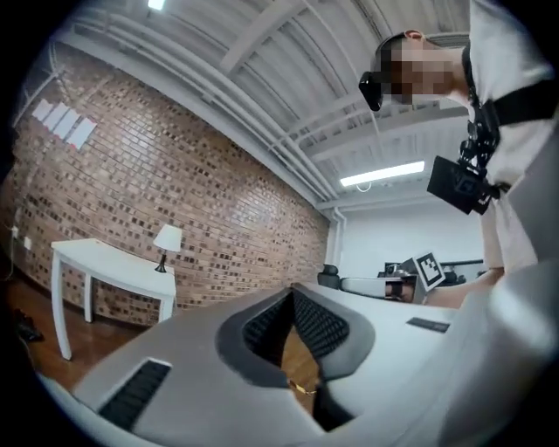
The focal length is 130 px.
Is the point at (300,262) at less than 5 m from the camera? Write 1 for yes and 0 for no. 1
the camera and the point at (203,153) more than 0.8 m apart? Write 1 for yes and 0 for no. 1
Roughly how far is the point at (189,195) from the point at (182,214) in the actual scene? 0.20 m
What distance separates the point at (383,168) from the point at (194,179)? 2.18 m
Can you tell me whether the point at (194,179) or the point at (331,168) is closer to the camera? the point at (194,179)
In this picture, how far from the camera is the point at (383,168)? 1.40 m
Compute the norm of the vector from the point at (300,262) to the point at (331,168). 1.83 m
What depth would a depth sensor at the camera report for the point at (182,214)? 1.05 m
